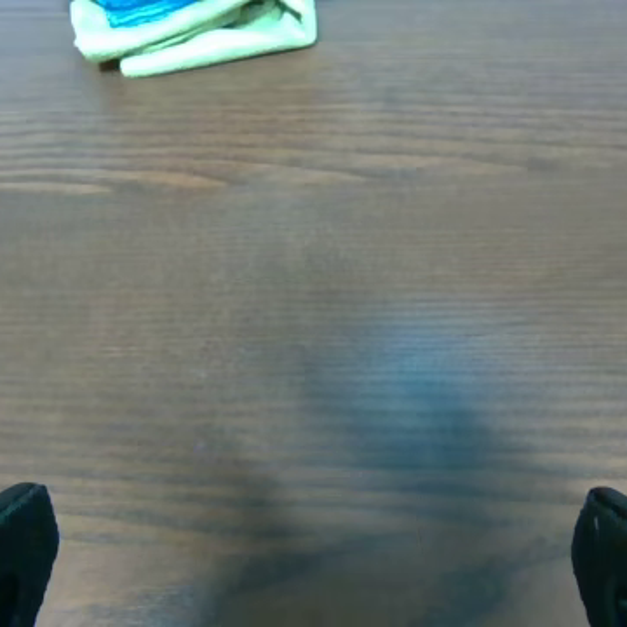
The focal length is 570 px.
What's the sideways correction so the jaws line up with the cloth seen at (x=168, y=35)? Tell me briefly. Probably 87 millimeters to the left.
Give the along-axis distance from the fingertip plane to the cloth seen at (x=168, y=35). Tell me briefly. Approx. 319 millimeters.
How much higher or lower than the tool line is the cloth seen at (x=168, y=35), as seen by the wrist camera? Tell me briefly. 74 millimeters up in the tool frame.
